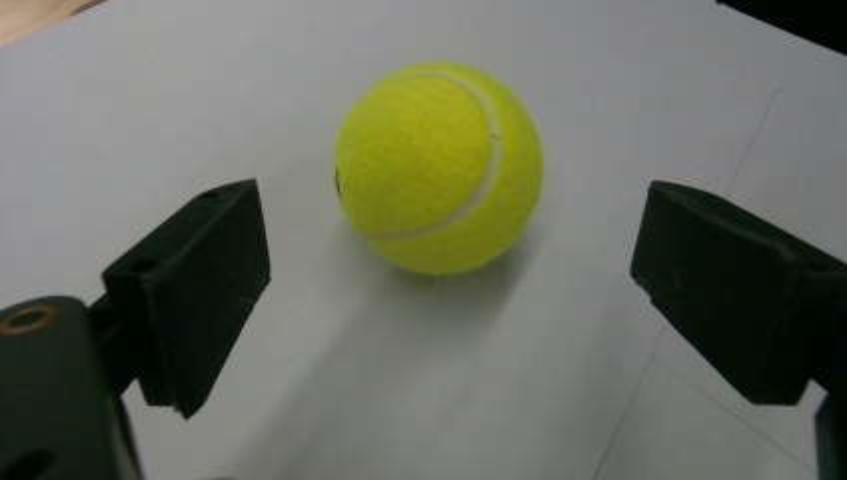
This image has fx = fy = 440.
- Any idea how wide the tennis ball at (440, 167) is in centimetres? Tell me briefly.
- About 6.1 cm.
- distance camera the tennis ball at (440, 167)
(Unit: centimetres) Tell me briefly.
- Around 11.1 cm.
